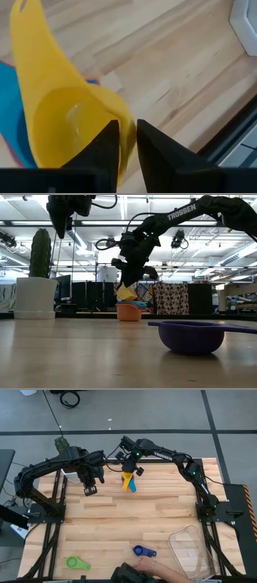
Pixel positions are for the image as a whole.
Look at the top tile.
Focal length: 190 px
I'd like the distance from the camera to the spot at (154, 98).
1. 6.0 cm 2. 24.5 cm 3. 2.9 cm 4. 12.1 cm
2
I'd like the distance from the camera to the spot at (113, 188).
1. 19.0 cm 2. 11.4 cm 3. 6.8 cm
3
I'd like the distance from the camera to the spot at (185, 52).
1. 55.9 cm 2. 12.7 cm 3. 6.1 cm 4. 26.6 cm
4
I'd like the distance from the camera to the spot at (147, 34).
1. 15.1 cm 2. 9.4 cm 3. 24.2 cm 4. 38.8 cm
3
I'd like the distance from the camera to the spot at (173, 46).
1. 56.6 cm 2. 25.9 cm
2
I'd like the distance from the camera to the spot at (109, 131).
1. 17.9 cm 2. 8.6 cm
2
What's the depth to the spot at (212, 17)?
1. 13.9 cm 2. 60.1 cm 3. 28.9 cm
3
